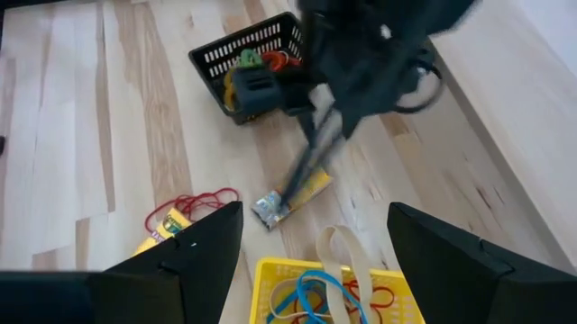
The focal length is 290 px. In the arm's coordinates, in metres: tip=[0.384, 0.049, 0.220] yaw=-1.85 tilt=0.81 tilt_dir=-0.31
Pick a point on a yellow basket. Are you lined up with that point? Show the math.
Yellow basket: at (277, 269)
Going straight down, the gripper lands at: (293, 267)
Gap right in the image: about -0.016 m
Gap up in the image: about 0.000 m
Image right, in the arm's axes = (cos(yaw), sin(yaw)) = (cos(-1.85), sin(-1.85)) = (-0.276, -0.961)
Image up, in the arm's axes = (-sin(yaw), cos(yaw)) = (0.961, -0.276)
Move = gap right * image right + gap up * image up = -0.016 * (-0.276, -0.961) + 0.000 * (0.961, -0.276) = (0.004, 0.015) m
Target = tip + move = (0.384, 0.049) + (0.004, 0.015) = (0.388, 0.064) m
Distance to move = sqrt(0.004^2 + 0.015^2) = 0.016 m
Lined up (within 0.02 m)? 0.016 < 0.02, so yes
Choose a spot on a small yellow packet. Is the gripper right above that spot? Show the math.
Small yellow packet: at (175, 223)
Going straight down, the gripper lands at: (293, 267)
Gap right in the image: about -0.125 m
Gap up in the image: about 0.047 m
Image right, in the arm's axes = (cos(yaw), sin(yaw)) = (cos(-1.85), sin(-1.85)) = (-0.276, -0.961)
Image up, in the arm's axes = (-sin(yaw), cos(yaw)) = (0.961, -0.276)
Move = gap right * image right + gap up * image up = -0.125 * (-0.276, -0.961) + 0.047 * (0.961, -0.276) = (0.080, 0.107) m
Target = tip + move = (0.384, 0.049) + (0.080, 0.107) = (0.464, 0.156) m
Distance to move = sqrt(0.080^2 + 0.107^2) = 0.134 m
Lined up (within 0.02 m)? 0.134 >= 0.02, so no
